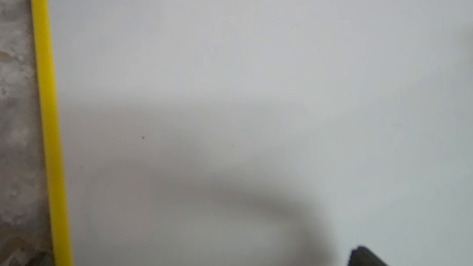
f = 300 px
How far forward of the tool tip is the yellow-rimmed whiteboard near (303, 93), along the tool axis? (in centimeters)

around 3.4 centimeters

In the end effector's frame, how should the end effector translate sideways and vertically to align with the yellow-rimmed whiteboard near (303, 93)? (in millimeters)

right by 37 millimeters / up by 39 millimeters

